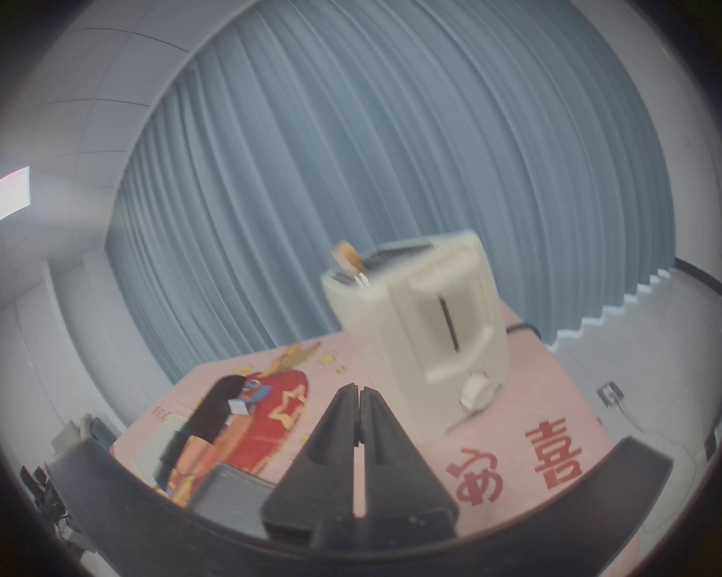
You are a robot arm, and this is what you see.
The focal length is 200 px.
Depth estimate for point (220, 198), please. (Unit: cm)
It's roughly 93.4 cm from the lens.

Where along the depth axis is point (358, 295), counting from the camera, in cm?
Approximately 13.2 cm.

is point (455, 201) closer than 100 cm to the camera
Yes

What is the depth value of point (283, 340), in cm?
116.2 cm from the camera.

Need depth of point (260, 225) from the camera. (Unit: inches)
38.0 in or so.

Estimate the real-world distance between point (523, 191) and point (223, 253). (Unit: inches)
Around 63.9 in, point to point.

